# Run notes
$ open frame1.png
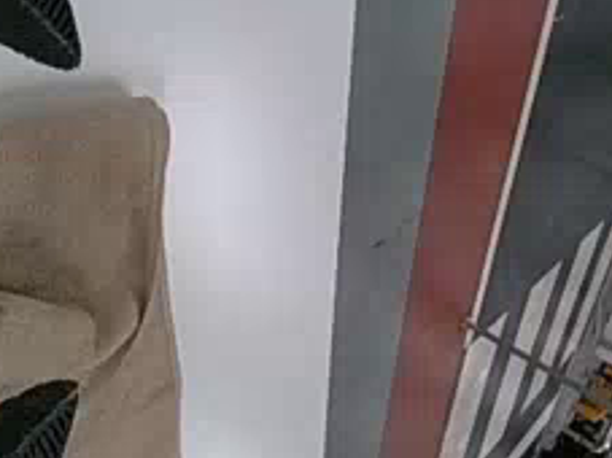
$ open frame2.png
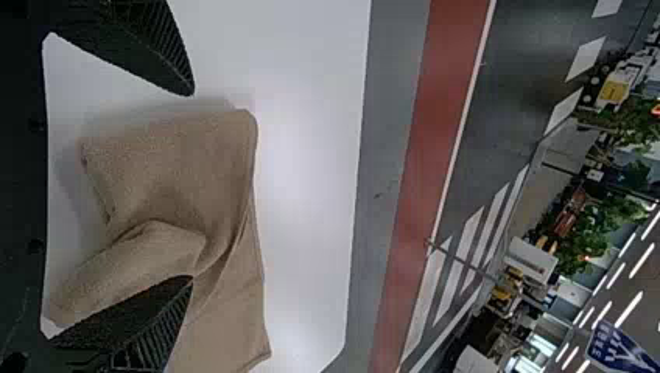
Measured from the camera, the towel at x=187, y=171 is 0.35 metres away.
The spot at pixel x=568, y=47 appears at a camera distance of 4.67 metres.
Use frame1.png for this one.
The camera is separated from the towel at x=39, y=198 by 0.35 metres.
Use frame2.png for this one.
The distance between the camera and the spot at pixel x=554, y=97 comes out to 5.27 metres.
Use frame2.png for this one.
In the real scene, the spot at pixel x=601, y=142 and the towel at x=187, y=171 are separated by 11.75 metres, point to point.
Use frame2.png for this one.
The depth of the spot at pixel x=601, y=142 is 9.20 metres.
